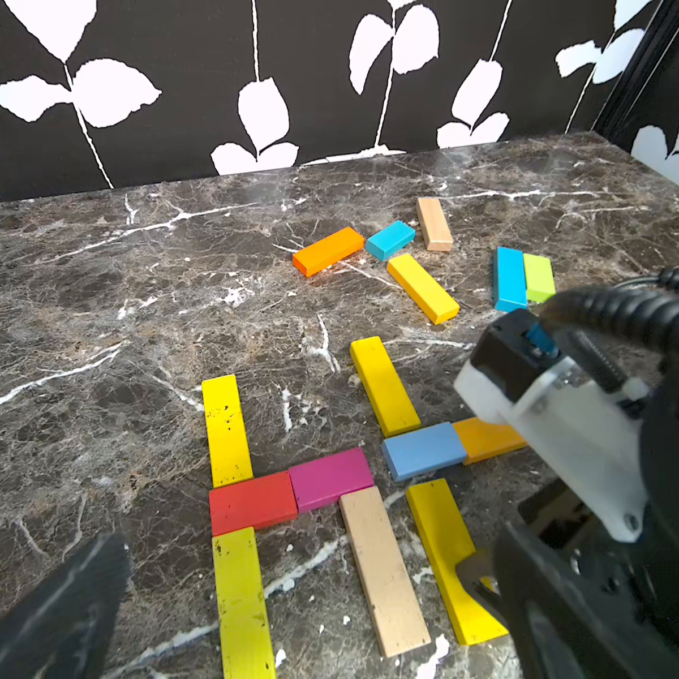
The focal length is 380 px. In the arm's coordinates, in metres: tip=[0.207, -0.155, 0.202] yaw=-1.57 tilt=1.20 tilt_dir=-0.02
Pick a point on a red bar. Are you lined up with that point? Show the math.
Red bar: at (255, 503)
Going straight down, the gripper lands at: (292, 633)
Error right in the image ≈ -0.028 m
Error up in the image ≈ 0.069 m
Image right, in the arm's axes = (cos(yaw), sin(yaw)) = (cos(-1.57), sin(-1.57)) = (0.001, -1.000)
Image up, in the arm's axes = (-sin(yaw), cos(yaw)) = (1.000, 0.001)
Move = error right × image right + error up × image up = -0.028 × (0.001, -1.000) + 0.069 × (1.000, 0.001) = (0.069, 0.028) m
Target = tip + move = (0.207, -0.155) + (0.069, 0.028) = (0.276, -0.127) m
Length of the move = √(0.069² + 0.028²) = 0.074 m
Lined up (within 0.02 m)? 0.074 ≥ 0.02, so no
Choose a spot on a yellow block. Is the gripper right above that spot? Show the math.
Yellow block: at (444, 533)
Going straight down, the gripper lands at: (292, 633)
Error right in the image ≈ 0.104 m
Error up in the image ≈ 0.051 m
Image right, in the arm's axes = (cos(yaw), sin(yaw)) = (cos(-1.57), sin(-1.57)) = (0.001, -1.000)
Image up, in the arm's axes = (-sin(yaw), cos(yaw)) = (1.000, 0.001)
Move = error right × image right + error up × image up = 0.104 × (0.001, -1.000) + 0.051 × (1.000, 0.001) = (0.051, -0.104) m
Target = tip + move = (0.207, -0.155) + (0.051, -0.104) = (0.258, -0.259) m
Length of the move = √(0.051² + (-0.104)²) = 0.116 m
Lined up (within 0.02 m)? 0.116 ≥ 0.02, so no
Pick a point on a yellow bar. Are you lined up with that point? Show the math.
Yellow bar: at (229, 451)
Going straight down, the gripper lands at: (292, 633)
Error right in the image ≈ -0.051 m
Error up in the image ≈ 0.105 m
Image right, in the arm's axes = (cos(yaw), sin(yaw)) = (cos(-1.57), sin(-1.57)) = (0.001, -1.000)
Image up, in the arm's axes = (-sin(yaw), cos(yaw)) = (1.000, 0.001)
Move = error right × image right + error up × image up = -0.051 × (0.001, -1.000) + 0.105 × (1.000, 0.001) = (0.105, 0.051) m
Target = tip + move = (0.207, -0.155) + (0.105, 0.051) = (0.312, -0.104) m
Length of the move = √(0.105² + 0.051²) = 0.117 m
Lined up (within 0.02 m)? 0.117 ≥ 0.02, so no
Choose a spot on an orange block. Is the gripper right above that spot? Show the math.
Orange block: at (316, 258)
Going straight down, the gripper lands at: (292, 633)
Error right in the image ≈ 0.020 m
Error up in the image ≈ 0.326 m
Image right, in the arm's axes = (cos(yaw), sin(yaw)) = (cos(-1.57), sin(-1.57)) = (0.001, -1.000)
Image up, in the arm's axes = (-sin(yaw), cos(yaw)) = (1.000, 0.001)
Move = error right × image right + error up × image up = 0.020 × (0.001, -1.000) + 0.326 × (1.000, 0.001) = (0.326, -0.020) m
Target = tip + move = (0.207, -0.155) + (0.326, -0.020) = (0.533, -0.175) m
Length of the move = √(0.326² + (-0.020)²) = 0.327 m
Lined up (within 0.02 m)? 0.327 ≥ 0.02, so no
